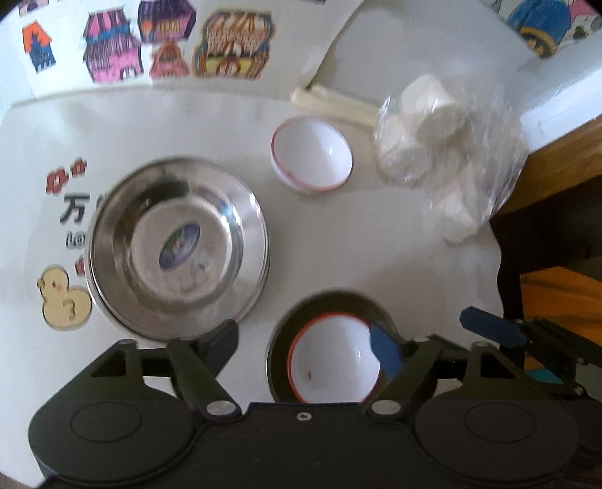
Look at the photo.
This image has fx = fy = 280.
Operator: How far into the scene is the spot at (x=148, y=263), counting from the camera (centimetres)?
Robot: The depth is 22.3 centimetres.
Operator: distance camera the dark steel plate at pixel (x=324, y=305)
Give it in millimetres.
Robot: Somewhere near 224 millimetres.
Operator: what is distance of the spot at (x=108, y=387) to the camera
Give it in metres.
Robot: It's 0.058 metres away.
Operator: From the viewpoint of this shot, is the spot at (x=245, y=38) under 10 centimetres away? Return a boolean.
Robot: False
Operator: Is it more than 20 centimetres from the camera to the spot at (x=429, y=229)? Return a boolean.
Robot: True
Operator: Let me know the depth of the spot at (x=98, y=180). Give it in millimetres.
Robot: Its depth is about 223 millimetres.
